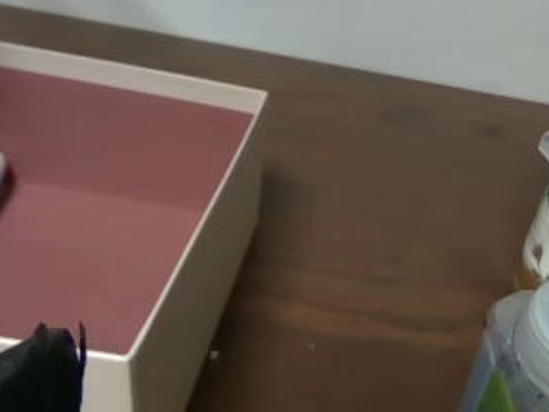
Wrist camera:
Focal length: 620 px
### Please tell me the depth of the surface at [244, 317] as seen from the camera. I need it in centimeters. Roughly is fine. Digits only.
33

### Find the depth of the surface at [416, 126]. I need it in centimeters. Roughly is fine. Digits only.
51

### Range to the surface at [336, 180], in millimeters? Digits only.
440

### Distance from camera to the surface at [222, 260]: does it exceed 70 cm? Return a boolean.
false

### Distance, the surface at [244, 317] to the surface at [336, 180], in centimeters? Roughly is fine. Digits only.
14

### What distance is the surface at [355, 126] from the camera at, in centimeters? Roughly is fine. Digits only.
50

